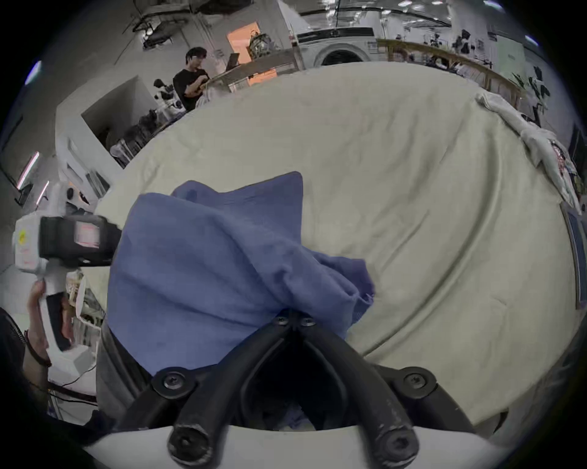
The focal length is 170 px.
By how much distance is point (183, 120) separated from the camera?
0.705m

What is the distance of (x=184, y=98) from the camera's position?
119.9cm

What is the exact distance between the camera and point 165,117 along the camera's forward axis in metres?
3.187

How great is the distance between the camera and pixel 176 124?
0.709 m

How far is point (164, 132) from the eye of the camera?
71.5 centimetres
